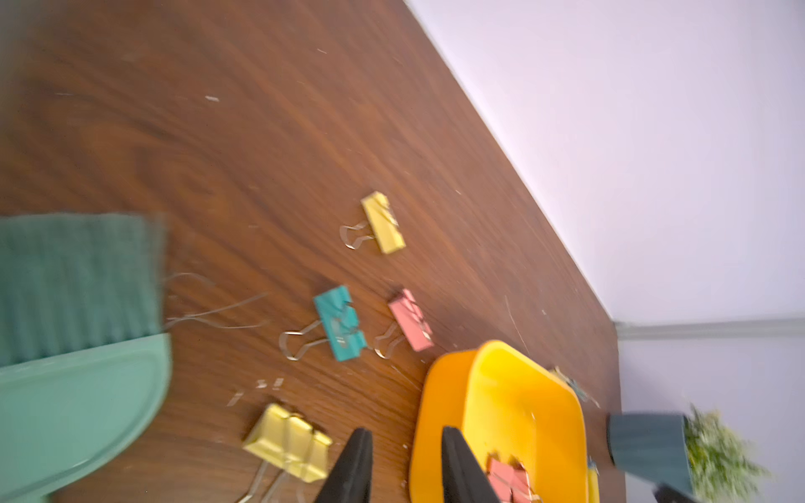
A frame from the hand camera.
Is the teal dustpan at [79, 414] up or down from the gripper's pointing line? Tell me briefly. You'd move down.
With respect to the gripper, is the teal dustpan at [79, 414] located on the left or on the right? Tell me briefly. Going by the photo, left.
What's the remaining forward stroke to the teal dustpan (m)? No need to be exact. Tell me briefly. Around 0.03 metres forward.
